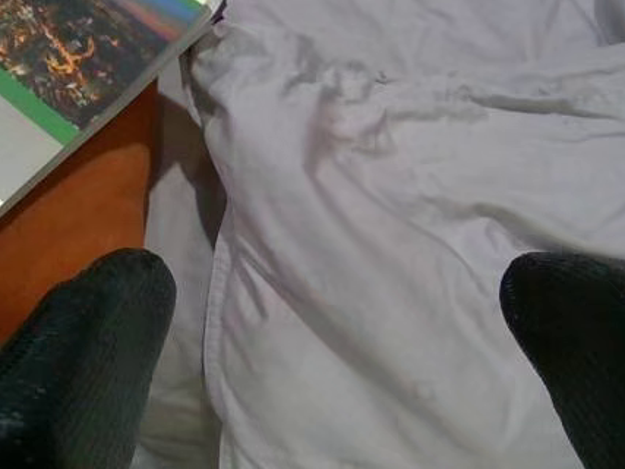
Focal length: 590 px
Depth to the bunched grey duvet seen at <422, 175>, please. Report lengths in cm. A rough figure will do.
About 30 cm

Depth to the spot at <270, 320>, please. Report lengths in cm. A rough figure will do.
About 29 cm

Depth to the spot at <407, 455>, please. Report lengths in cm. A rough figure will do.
About 29 cm

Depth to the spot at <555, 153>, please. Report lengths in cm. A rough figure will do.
About 32 cm

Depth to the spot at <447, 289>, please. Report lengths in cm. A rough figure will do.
About 28 cm

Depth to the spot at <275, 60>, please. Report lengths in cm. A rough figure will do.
About 30 cm

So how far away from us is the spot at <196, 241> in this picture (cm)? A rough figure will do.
About 33 cm

